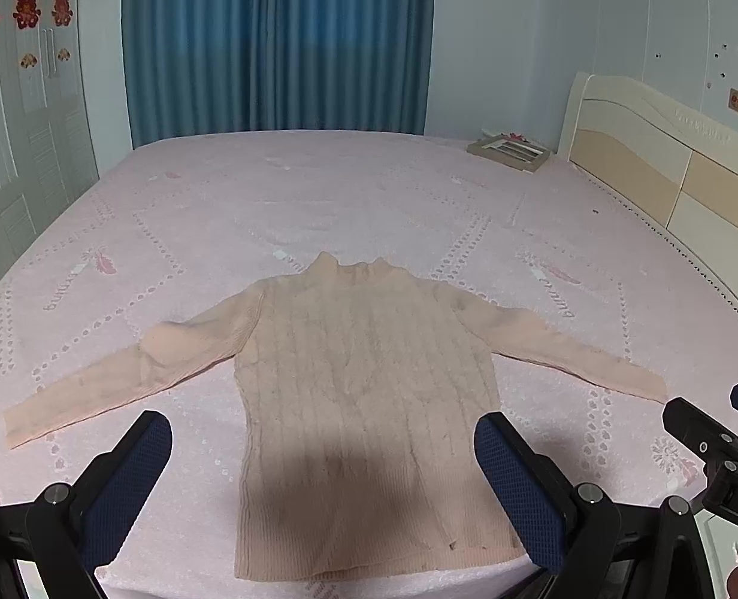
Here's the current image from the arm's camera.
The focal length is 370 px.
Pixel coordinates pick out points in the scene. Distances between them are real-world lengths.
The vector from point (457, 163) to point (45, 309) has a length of 143.4 cm.
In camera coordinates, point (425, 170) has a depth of 125.0 cm.
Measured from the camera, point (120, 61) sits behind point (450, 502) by 125.4 cm.
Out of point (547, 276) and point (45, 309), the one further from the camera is point (547, 276).
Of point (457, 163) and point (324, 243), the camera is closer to point (324, 243).
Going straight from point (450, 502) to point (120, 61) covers 274.7 cm.
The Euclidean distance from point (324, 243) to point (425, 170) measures 65.7 cm.
